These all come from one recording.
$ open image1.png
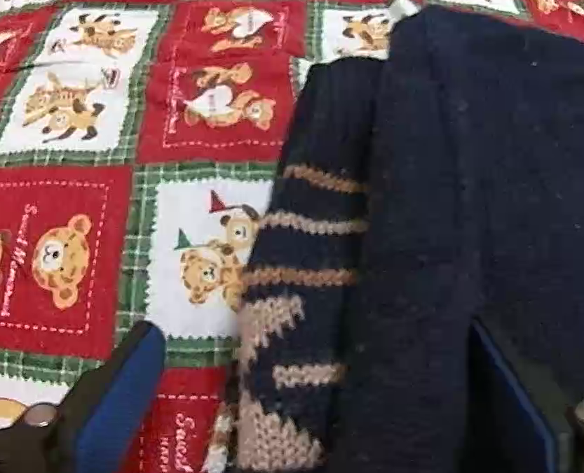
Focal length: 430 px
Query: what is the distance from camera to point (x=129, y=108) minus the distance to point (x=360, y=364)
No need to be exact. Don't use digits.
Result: five inches
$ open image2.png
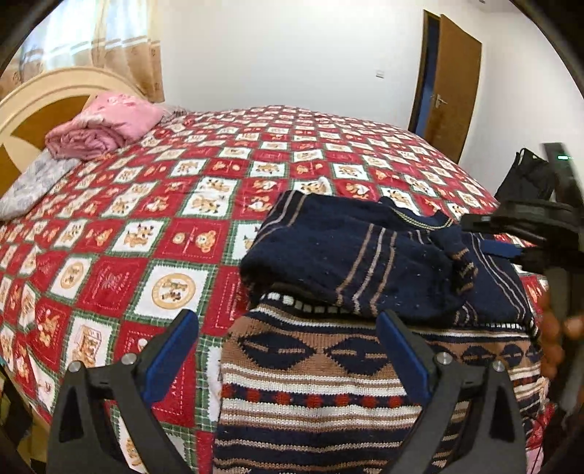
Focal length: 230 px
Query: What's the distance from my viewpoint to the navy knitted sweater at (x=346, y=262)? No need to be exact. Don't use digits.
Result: nine inches
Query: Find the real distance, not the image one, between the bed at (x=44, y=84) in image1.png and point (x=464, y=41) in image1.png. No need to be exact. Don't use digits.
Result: nine inches
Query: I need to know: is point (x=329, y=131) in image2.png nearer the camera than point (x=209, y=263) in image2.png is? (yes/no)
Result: no
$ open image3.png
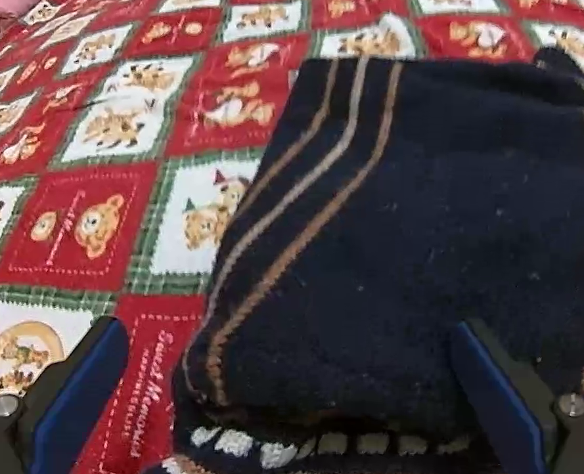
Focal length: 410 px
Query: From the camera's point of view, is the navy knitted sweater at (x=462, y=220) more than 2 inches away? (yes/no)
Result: yes
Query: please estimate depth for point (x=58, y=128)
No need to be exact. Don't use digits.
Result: eleven inches
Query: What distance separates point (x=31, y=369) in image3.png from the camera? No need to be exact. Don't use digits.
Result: six inches
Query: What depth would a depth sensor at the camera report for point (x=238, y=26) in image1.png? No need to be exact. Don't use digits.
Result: ten inches
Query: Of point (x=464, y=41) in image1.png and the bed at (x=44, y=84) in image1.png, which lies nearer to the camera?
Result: point (x=464, y=41) in image1.png
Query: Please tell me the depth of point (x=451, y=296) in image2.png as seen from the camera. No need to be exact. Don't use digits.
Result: eight inches
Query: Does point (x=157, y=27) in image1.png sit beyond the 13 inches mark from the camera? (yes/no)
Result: no
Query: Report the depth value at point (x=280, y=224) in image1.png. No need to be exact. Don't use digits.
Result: five inches
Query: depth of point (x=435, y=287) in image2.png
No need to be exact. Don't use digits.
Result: eight inches
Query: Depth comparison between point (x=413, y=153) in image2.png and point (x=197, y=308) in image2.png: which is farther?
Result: point (x=413, y=153) in image2.png
